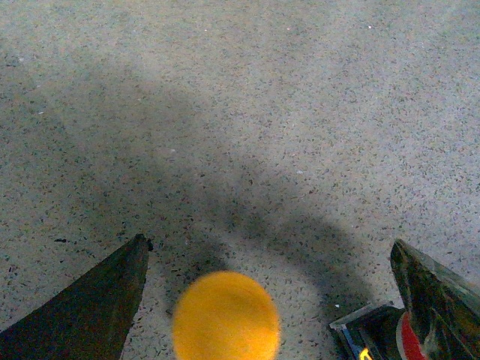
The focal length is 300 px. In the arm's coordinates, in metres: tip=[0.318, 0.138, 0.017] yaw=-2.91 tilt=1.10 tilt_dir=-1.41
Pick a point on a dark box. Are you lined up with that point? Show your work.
Dark box: at (372, 334)
Spot straight below the gripper: (231, 299)
Error right in the picture ≈ 0.063 m
Error up in the picture ≈ -0.021 m
Picture right, in the arm's axes = (cos(yaw), sin(yaw)) = (cos(-2.91), sin(-2.91)) = (-0.973, -0.230)
Picture up, in the arm's axes = (-sin(yaw), cos(yaw)) = (0.230, -0.973)
Move = error right · picture right + error up · picture up = 0.063 · (-0.973, -0.230) + (-0.021) · (0.230, -0.973) = (-0.066, 0.006) m
New position = tip + move = (0.318, 0.138) + (-0.066, 0.006) = (0.252, 0.144) m
Distance to move = √((-0.066)² + 0.006²) = 0.066 m
Lined up (within 0.02 m)? 0.066 ≥ 0.02, so no
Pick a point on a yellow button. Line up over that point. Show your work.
Yellow button: at (226, 315)
Spot straight below the gripper: (231, 299)
Error right in the picture ≈ -0.011 m
Error up in the picture ≈ -0.020 m
Picture right, in the arm's axes = (cos(yaw), sin(yaw)) = (cos(-2.91), sin(-2.91)) = (-0.973, -0.230)
Picture up, in the arm's axes = (-sin(yaw), cos(yaw)) = (0.230, -0.973)
Move = error right · picture right + error up · picture up = -0.011 · (-0.973, -0.230) + (-0.020) · (0.230, -0.973) = (0.006, 0.022) m
New position = tip + move = (0.318, 0.138) + (0.006, 0.022) = (0.324, 0.160) m
Distance to move = √(0.006² + 0.022²) = 0.023 m
Already lined up (within 0.02 m)? 0.023 ≥ 0.02, so no
